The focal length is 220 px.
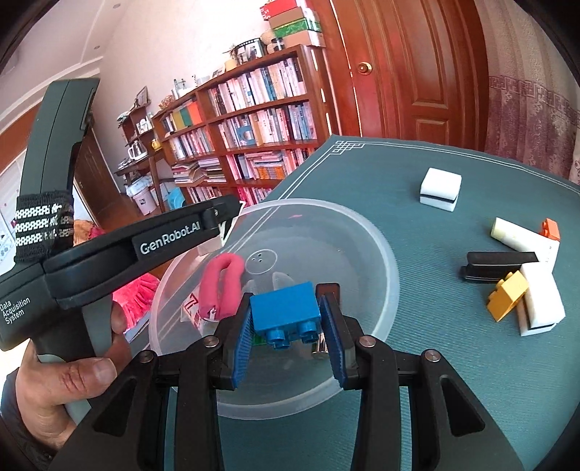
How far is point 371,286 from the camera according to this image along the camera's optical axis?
0.164 m

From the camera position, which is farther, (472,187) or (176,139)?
(176,139)

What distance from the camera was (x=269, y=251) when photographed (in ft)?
0.811

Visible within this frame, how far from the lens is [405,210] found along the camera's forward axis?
0.798ft

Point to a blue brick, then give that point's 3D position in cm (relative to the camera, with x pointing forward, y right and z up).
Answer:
(285, 310), at (10.0, -0.1, -3.2)

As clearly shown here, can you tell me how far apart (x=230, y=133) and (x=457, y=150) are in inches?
52.91

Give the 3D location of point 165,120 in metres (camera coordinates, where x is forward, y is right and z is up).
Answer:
(1.612, -1.120, 1.119)

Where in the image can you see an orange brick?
(551, 228)

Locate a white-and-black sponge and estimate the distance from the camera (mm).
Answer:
(440, 188), 212 mm

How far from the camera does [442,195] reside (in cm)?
21.1

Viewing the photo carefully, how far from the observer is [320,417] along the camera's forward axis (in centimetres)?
11.3

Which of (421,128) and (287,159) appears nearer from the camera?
(421,128)

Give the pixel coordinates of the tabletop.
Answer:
(471, 350)

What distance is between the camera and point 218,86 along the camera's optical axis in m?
1.118

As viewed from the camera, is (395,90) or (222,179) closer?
(395,90)

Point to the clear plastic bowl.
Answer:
[381,254]

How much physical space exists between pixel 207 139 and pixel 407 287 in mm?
1700

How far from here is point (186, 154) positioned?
5.655ft

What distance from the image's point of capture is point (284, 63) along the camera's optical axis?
852 mm

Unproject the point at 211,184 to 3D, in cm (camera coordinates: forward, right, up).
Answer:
(171.8, -61.8, 46.8)

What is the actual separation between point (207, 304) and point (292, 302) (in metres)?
0.075

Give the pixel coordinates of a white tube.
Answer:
[522,241]

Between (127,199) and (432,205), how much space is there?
4554mm
